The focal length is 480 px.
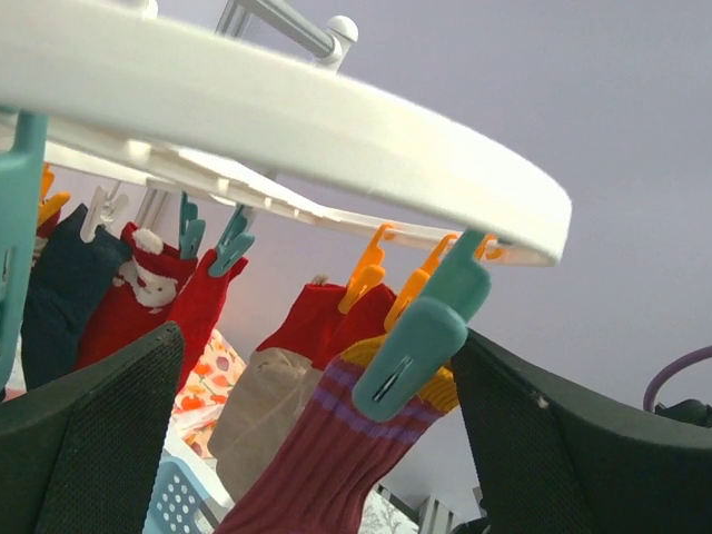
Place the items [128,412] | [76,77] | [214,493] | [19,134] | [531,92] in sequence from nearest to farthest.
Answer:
1. [76,77]
2. [19,134]
3. [128,412]
4. [214,493]
5. [531,92]

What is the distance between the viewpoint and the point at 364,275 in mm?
345

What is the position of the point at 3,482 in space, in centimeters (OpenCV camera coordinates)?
(-4.9, 3.0, 6.2)

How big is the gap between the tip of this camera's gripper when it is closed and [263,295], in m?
0.75

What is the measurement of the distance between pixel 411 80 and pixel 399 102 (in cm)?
70.1

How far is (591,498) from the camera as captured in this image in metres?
0.07

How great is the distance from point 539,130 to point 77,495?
725 millimetres

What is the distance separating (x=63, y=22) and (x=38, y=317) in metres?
0.45

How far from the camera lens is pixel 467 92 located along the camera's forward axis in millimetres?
710

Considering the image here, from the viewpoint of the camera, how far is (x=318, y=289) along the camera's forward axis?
1.124 feet

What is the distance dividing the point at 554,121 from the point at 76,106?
724mm

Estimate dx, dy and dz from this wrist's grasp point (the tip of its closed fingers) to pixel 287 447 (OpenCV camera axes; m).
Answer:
(-0.031, 0.094, 0.149)

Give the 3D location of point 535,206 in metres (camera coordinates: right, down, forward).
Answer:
(0.039, -0.013, 0.106)

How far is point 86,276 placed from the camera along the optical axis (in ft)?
1.33

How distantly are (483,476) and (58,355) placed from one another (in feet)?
1.45

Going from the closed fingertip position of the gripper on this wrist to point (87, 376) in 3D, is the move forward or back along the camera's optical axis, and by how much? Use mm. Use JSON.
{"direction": "back", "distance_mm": 52}

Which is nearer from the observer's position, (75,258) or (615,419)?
(615,419)

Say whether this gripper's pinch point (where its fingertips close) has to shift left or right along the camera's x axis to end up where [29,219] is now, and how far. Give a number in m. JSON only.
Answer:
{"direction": "left", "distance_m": 0.053}

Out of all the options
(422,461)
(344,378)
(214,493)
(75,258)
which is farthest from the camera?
(422,461)

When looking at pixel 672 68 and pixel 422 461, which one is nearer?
pixel 672 68

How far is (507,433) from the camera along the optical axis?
0.349ft

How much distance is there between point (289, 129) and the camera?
0.07 meters

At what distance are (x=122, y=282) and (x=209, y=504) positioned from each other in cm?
25.7

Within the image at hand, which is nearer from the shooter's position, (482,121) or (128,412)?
(128,412)

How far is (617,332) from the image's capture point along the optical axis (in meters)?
0.72

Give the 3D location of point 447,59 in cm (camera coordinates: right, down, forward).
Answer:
(13.3, -30.3, 70.9)

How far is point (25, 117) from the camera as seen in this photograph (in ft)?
0.27
